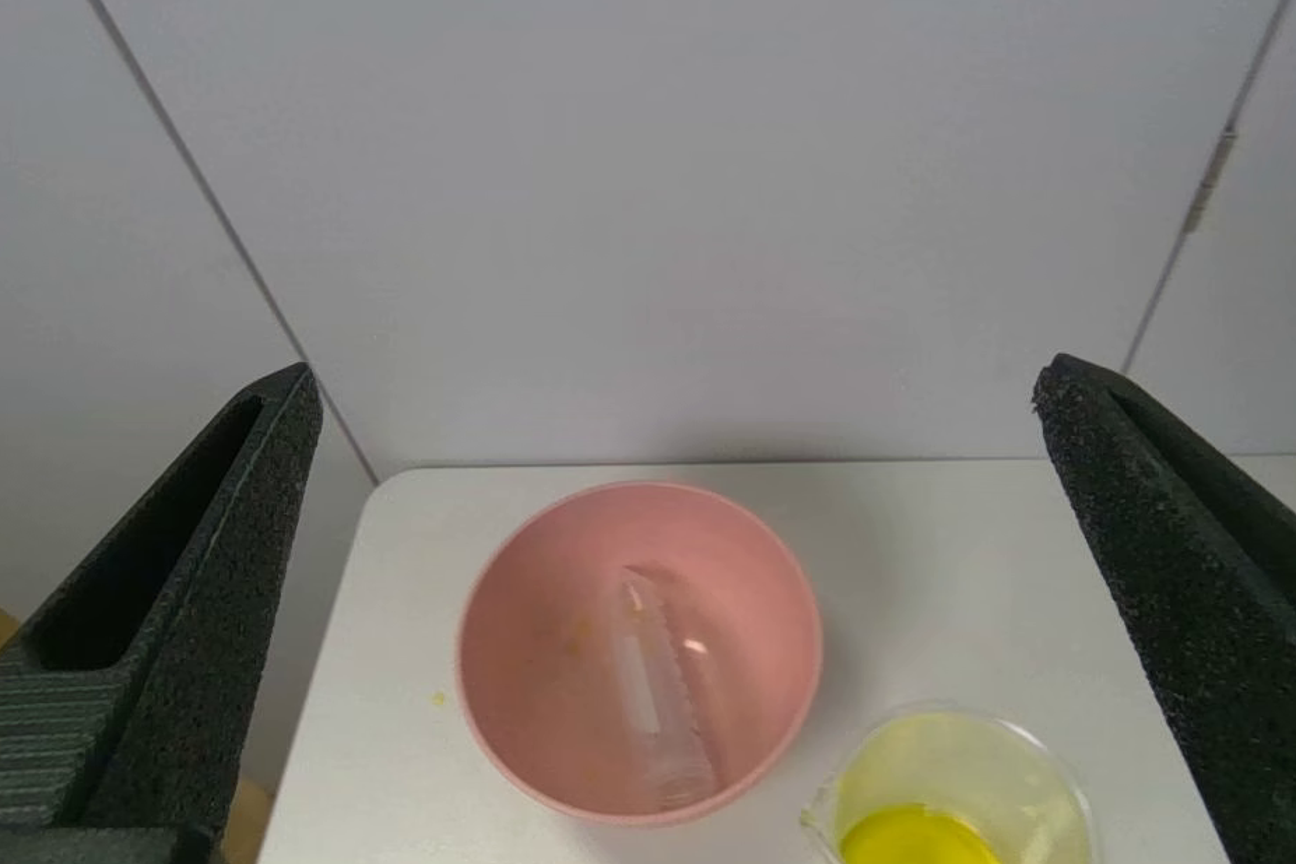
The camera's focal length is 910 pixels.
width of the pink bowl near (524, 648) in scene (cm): 14.9
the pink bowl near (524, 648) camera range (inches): 16.4
